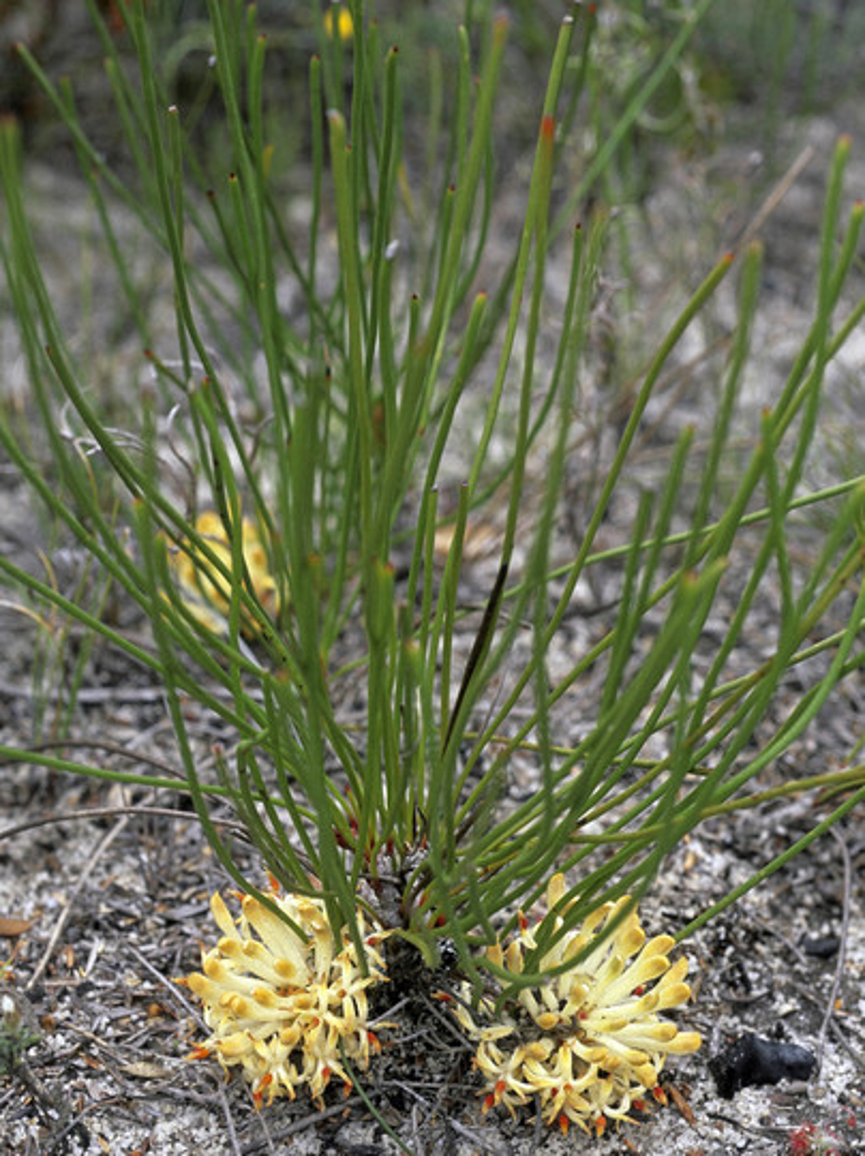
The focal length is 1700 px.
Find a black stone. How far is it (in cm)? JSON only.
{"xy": [759, 1065], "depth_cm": 36.7}
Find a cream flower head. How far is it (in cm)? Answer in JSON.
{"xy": [583, 1022], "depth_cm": 33.7}
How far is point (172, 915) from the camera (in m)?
0.401
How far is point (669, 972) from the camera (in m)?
0.342
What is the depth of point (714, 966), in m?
0.392
